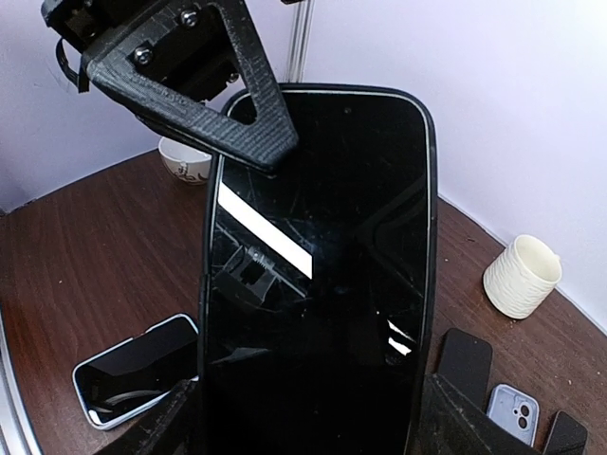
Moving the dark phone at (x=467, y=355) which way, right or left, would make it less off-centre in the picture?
Left
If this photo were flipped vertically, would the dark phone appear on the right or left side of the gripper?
Right
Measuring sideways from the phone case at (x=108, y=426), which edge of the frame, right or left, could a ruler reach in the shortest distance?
Left
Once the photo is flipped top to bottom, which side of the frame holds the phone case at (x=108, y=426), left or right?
Left
